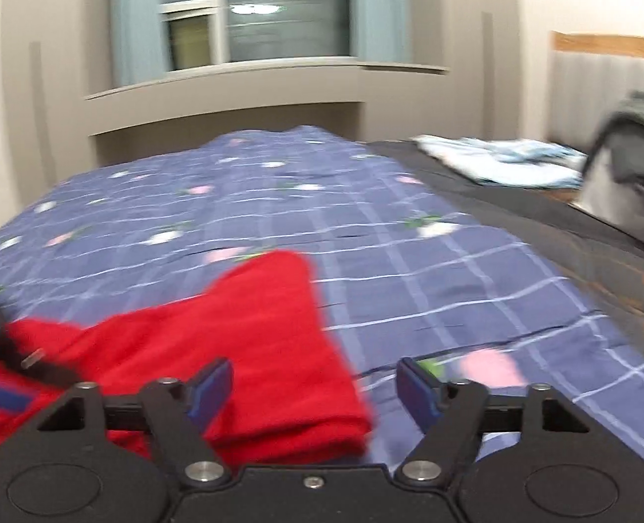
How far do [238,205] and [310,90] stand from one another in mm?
1306

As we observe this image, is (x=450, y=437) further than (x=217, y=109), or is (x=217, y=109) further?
(x=217, y=109)

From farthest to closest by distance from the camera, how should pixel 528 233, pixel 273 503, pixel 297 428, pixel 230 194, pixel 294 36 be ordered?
1. pixel 294 36
2. pixel 230 194
3. pixel 528 233
4. pixel 297 428
5. pixel 273 503

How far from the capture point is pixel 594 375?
0.195 meters

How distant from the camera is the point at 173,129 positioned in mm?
1716

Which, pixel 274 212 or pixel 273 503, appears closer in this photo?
pixel 273 503

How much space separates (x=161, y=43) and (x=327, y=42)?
1115 millimetres

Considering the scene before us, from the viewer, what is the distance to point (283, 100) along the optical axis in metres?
1.623

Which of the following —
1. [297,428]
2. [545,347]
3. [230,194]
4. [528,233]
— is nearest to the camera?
[297,428]

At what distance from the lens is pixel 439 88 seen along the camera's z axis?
5.668 feet

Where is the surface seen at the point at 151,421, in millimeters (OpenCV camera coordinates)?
(-37, 35, 69)

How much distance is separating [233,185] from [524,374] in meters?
0.591

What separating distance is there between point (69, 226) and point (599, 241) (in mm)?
924

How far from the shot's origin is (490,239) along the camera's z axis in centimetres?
37.9

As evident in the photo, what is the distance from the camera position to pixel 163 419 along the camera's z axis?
7.0 centimetres

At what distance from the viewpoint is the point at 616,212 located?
0.516 meters

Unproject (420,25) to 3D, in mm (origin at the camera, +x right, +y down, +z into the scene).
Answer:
(584, -1401, 1810)

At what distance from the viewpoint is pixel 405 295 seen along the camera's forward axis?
303 mm

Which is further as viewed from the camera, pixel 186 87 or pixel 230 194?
pixel 186 87

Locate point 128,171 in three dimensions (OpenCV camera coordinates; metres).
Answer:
(-0.591, -0.281, 0.999)

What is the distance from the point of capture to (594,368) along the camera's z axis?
0.202 metres

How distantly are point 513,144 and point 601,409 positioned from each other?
41.47 inches

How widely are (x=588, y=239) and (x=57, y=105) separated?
2.070m
